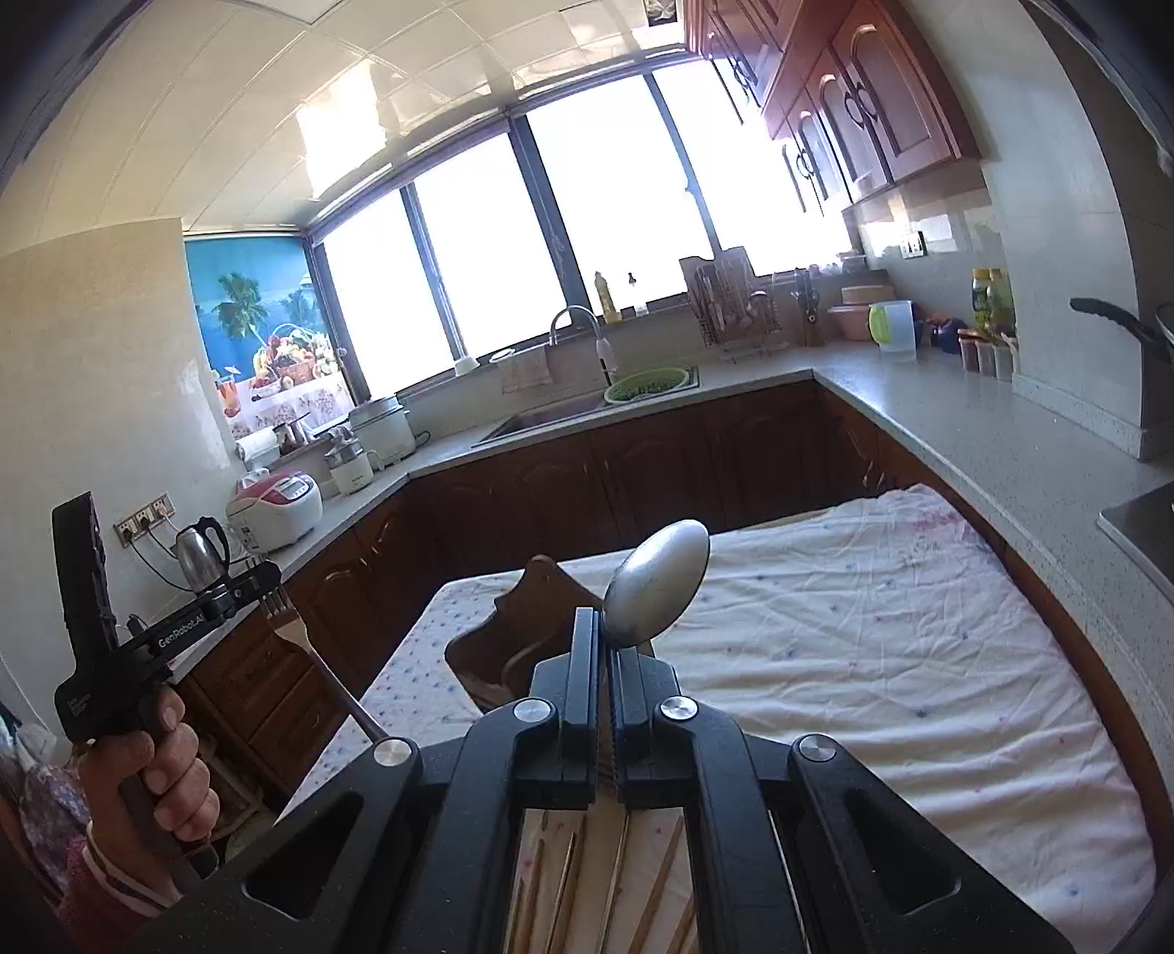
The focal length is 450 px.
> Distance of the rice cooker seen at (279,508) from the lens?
about 1.091 m
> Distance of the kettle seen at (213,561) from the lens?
about 1.019 m
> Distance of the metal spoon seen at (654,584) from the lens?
about 0.105 m
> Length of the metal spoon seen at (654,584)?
about 0.038 m
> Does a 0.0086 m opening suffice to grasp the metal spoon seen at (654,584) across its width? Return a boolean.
false
